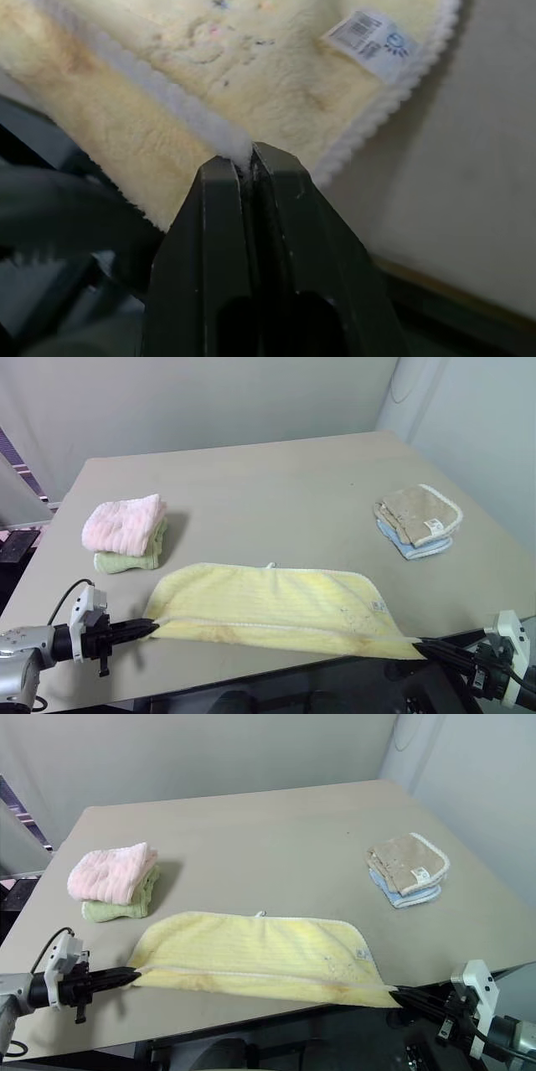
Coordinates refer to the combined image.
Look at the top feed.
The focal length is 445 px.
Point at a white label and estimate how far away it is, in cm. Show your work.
Location: (370, 40)
Endpoints: (345, 20), (407, 65)
Size in the image = sqrt((407 - 345)^2 + (65 - 20)^2) = 77 px
True size: about 2.6 cm
Distance from the camera = focal length * true size / size in the image = 445 * 2.6 / 77 = 15.0 cm
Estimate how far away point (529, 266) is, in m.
0.121
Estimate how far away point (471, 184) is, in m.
0.134
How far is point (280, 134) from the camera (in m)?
0.130
